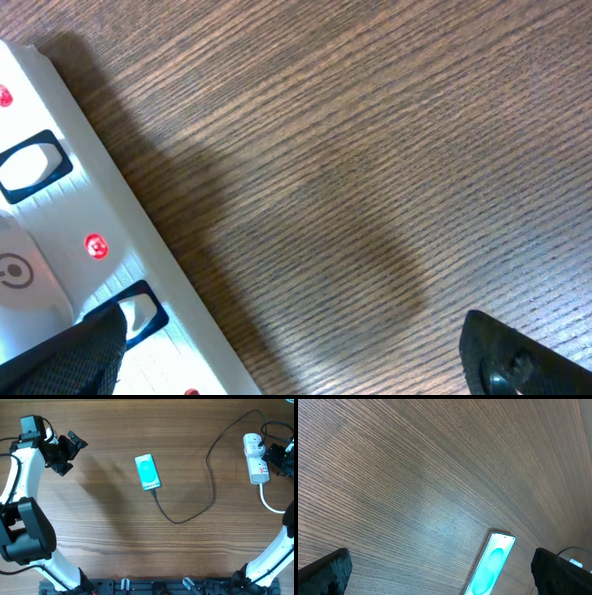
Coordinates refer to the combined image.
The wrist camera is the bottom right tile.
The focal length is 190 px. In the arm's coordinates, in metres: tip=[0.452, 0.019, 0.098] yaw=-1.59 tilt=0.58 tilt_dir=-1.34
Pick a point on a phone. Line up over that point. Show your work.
Phone: pixel (492, 568)
Going straight down, the gripper lands at: (380, 495)
Offset right in the picture ≈ 0.171 m
Offset up in the picture ≈ -0.164 m
Picture right, in the arm's axes = (cos(yaw), sin(yaw)) = (cos(-1.59), sin(-1.59)) = (-0.019, -1.000)
Picture up, in the arm's axes = (-sin(yaw), cos(yaw)) = (1.000, -0.019)
Move = offset right × picture right + offset up × picture up = 0.171 × (-0.019, -1.000) + (-0.164) × (1.000, -0.019) = (-0.167, -0.168) m
New position = tip + move = (0.452, 0.019) + (-0.167, -0.168) = (0.285, -0.149) m
Length of the move = √((-0.167)² + (-0.168)²) = 0.237 m
Lined up before moving (within 0.02 m)? 0.237 ≥ 0.02, so no
